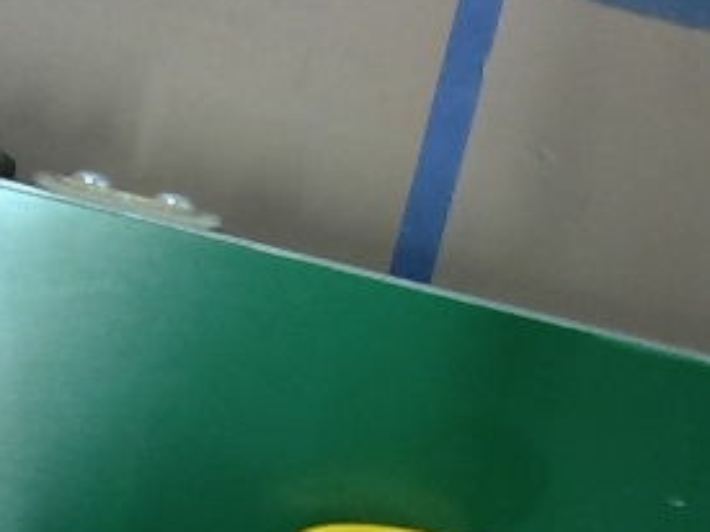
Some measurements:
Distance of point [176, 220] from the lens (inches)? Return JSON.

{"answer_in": 8.1}

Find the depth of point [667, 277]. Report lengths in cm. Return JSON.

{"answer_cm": 28.8}

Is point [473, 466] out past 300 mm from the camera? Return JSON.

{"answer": false}

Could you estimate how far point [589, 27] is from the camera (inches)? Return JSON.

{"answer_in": 11.3}

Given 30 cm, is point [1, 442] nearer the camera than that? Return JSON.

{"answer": true}

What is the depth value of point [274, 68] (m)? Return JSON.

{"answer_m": 0.275}

